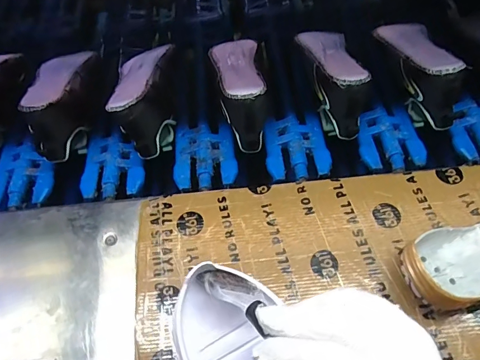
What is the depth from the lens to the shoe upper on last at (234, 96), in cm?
59.8
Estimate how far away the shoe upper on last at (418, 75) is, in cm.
58.6
